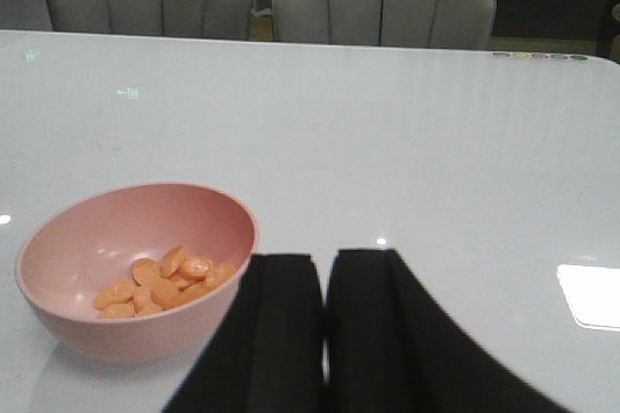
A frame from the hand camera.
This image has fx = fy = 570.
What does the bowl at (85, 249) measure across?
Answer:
12.5 centimeters.
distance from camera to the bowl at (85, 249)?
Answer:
36.9 centimeters.
